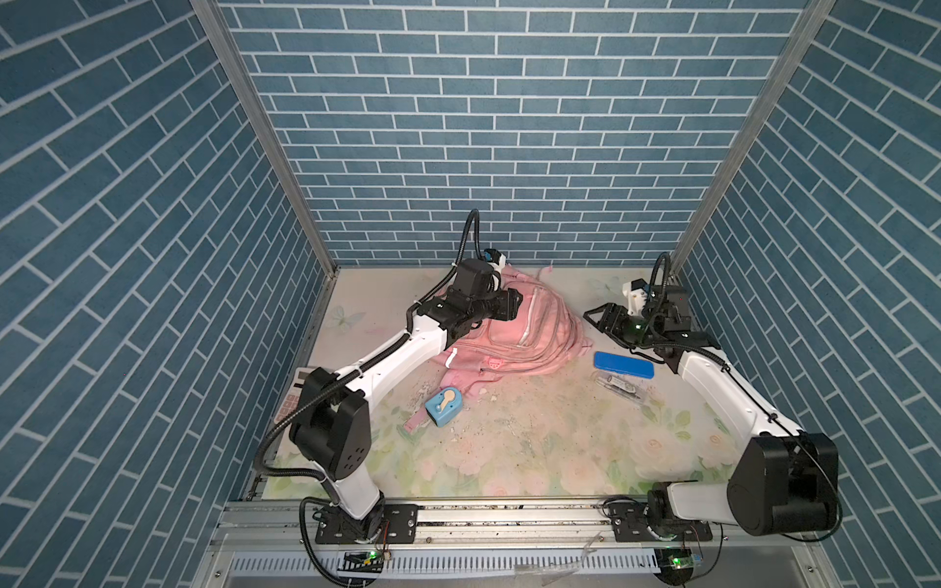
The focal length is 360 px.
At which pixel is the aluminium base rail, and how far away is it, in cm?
(538, 543), 73.6 cm
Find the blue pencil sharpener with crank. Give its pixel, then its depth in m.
(446, 404), 0.847 m
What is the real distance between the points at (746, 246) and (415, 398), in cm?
94.3
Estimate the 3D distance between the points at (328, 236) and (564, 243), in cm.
77.7
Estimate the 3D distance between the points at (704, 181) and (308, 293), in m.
1.23
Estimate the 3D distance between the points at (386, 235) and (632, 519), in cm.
100.6
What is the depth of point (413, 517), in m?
0.76
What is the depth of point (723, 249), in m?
1.02
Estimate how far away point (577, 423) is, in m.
0.90
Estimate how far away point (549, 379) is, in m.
0.97
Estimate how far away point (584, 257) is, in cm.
126.1
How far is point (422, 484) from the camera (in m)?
0.81
